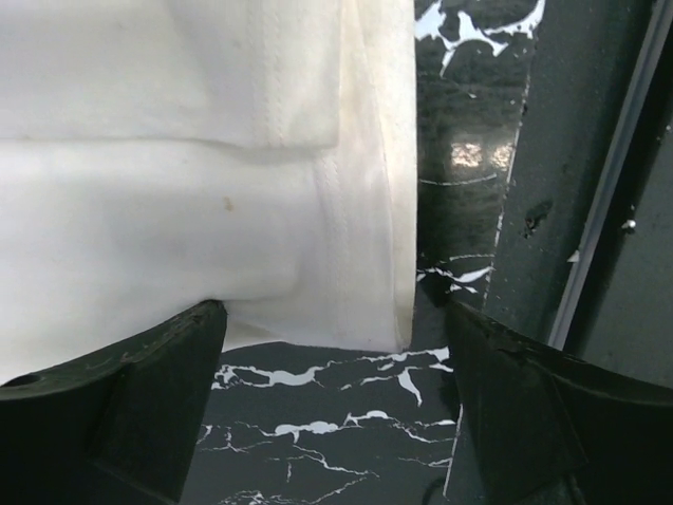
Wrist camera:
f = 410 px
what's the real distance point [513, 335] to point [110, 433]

9.6 cm

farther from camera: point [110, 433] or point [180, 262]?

point [180, 262]

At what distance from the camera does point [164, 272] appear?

13.9 cm

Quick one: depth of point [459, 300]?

15.4 cm

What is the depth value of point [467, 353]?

12.9 cm

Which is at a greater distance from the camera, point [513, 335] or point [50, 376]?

point [513, 335]

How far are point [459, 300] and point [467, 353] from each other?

2.9 cm

